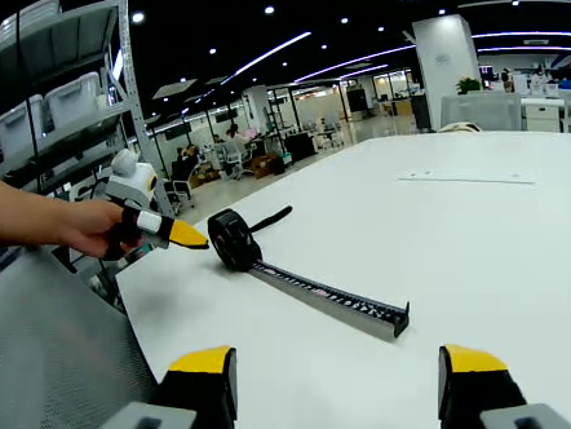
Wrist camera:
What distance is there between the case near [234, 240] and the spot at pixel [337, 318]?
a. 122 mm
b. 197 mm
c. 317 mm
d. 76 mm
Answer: b
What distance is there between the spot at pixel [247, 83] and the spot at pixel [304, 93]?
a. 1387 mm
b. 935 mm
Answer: a
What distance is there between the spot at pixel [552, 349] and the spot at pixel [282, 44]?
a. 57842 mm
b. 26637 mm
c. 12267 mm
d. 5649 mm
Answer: d
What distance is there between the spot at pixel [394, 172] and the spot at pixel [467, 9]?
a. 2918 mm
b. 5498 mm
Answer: b
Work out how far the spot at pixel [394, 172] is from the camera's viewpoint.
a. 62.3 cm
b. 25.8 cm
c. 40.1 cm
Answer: a
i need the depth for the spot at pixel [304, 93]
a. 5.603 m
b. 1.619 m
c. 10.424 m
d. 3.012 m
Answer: a
